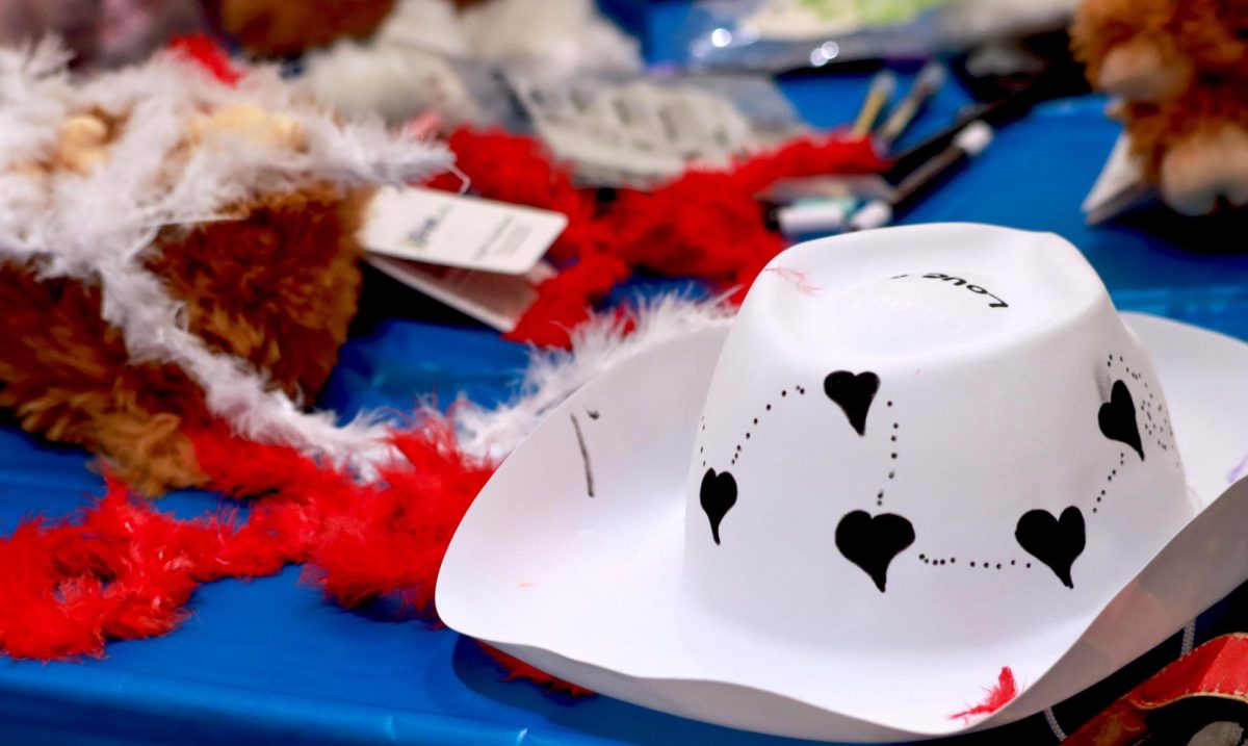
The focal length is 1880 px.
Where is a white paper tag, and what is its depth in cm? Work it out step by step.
Pixel: (458, 230)
Endpoints: (366, 220), (555, 237)
Apparent size = √((555 - 366)² + (237 - 220)²) = 190 px
Physical size ≈ 10.3 cm
Distance from the camera = focal length × physical size / apparent size = 1880 × 10.3 / 190 = 101.9 cm
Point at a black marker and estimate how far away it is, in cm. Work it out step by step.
Pixel: (924, 177)
Endpoints: (848, 230), (991, 127)
Apparent size = √((991 - 848)² + (230 - 127)²) = 176 px
Physical size ≈ 10.3 cm
Distance from the camera = focal length × physical size / apparent size = 1880 × 10.3 / 176 = 110.0 cm
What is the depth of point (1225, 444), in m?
0.78
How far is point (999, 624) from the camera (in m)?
0.70
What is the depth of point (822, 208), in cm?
105.5
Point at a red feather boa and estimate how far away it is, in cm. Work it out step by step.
Pixel: (643, 220)
Endpoints: (437, 186), (882, 168)
Apparent size = √((882 - 437)² + (186 - 168)²) = 445 px
Physical size ≈ 24.8 cm
Distance from the camera = focal length × physical size / apparent size = 1880 × 24.8 / 445 = 104.8 cm
